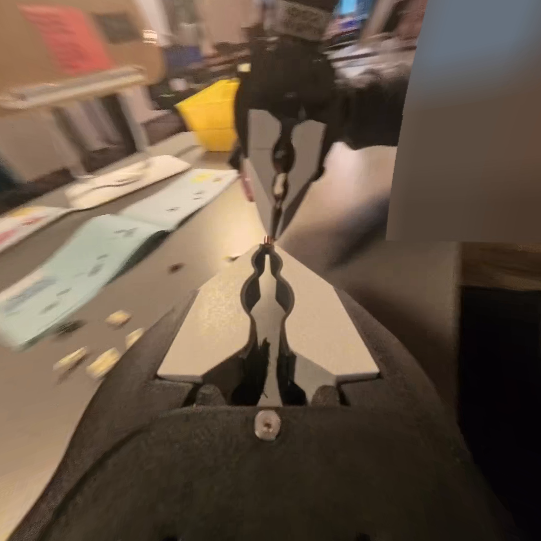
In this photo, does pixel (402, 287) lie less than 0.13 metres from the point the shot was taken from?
No.
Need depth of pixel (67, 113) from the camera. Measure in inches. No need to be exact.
About 120 inches.
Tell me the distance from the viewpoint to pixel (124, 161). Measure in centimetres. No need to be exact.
About 60 centimetres.
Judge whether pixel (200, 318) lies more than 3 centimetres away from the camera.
Yes.
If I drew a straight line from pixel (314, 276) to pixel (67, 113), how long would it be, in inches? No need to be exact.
About 179 inches.
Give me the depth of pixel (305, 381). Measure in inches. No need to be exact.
About 3 inches.
